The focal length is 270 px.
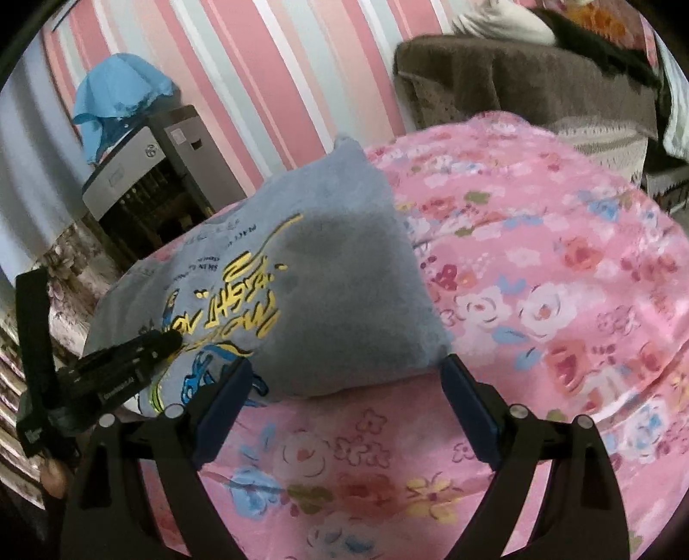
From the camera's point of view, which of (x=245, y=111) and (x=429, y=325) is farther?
(x=245, y=111)

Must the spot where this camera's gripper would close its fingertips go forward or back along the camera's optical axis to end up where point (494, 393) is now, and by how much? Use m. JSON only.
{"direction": "back", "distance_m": 0.052}

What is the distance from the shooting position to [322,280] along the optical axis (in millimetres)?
147

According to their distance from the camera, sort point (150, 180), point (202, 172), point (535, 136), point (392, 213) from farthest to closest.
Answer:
point (202, 172) → point (150, 180) → point (535, 136) → point (392, 213)

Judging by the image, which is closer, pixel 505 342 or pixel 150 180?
pixel 505 342

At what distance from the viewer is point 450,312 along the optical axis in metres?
0.149

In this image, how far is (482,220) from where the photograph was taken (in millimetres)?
189

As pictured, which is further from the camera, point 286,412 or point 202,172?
point 202,172

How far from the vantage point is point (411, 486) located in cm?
9.2

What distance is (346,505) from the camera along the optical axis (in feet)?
0.312

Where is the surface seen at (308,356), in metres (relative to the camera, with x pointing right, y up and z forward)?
(-0.018, -0.036, 0.125)

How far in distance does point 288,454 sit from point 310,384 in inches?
1.90

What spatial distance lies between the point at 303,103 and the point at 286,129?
109 mm

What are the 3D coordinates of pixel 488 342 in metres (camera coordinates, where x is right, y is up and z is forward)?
(0.080, -0.033, 0.129)

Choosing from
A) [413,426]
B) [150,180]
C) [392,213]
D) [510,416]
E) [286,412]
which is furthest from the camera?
[150,180]

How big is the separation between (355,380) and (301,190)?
0.505 ft

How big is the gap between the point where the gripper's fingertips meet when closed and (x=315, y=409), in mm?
43

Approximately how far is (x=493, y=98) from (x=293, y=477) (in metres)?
0.582

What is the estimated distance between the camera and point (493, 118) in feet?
1.132

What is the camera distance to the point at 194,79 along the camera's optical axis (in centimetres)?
56.0

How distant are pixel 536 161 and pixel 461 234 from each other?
17.7cm

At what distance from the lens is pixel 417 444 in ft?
0.348

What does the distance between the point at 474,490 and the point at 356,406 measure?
0.257 feet

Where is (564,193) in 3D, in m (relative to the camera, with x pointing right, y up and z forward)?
(0.207, 0.084, 0.174)

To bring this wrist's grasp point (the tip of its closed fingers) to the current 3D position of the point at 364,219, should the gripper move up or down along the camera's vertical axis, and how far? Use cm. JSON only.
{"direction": "up", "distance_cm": 7.7}

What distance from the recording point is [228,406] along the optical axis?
8.0 cm

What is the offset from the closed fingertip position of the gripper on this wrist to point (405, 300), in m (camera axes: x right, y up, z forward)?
(0.029, 0.027, 0.002)
